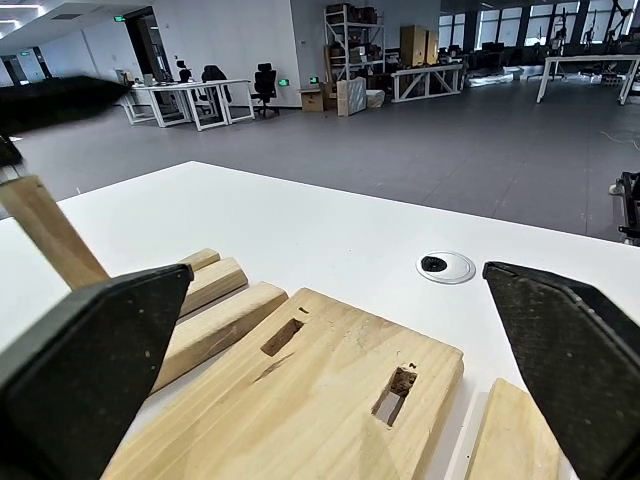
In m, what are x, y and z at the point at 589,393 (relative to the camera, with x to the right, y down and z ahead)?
(0.052, 0.028, 0.061)

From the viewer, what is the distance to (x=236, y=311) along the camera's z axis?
0.793ft

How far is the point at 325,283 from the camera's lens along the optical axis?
0.31 metres

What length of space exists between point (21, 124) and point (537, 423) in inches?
13.27

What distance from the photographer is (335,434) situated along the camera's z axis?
152mm

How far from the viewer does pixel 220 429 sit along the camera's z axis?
0.523 ft

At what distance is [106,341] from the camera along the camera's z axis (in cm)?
6.4

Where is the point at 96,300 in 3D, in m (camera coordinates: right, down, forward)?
(-0.049, 0.009, 0.063)

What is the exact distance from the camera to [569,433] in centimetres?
6.4

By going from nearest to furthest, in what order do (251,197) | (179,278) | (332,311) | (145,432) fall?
1. (179,278)
2. (145,432)
3. (332,311)
4. (251,197)

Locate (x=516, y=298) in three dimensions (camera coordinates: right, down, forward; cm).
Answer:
(4.8, 1.1, 7.9)

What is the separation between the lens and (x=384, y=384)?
0.17 metres

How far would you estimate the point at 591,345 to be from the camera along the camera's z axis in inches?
2.38

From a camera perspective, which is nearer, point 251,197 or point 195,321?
point 195,321

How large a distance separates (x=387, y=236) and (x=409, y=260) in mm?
57

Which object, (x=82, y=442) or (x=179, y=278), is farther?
(x=179, y=278)

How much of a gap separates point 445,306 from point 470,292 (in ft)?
0.11

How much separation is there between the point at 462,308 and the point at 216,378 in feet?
0.66

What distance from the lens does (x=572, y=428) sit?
64mm

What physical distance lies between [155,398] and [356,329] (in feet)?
0.47

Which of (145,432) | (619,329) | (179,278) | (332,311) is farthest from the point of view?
(332,311)

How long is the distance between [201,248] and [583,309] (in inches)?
15.72

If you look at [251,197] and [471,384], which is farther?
[251,197]
